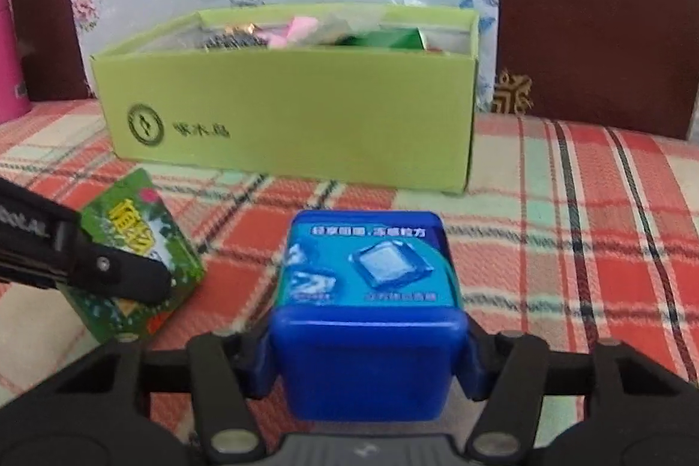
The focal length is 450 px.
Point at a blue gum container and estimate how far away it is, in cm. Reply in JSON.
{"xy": [368, 320], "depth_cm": 10.1}
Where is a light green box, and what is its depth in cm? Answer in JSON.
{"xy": [388, 118], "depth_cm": 25.1}
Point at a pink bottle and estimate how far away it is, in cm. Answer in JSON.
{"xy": [2, 90], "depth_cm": 43.9}
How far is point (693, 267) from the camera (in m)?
0.207
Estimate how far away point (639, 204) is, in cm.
25.7
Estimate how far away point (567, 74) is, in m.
0.358
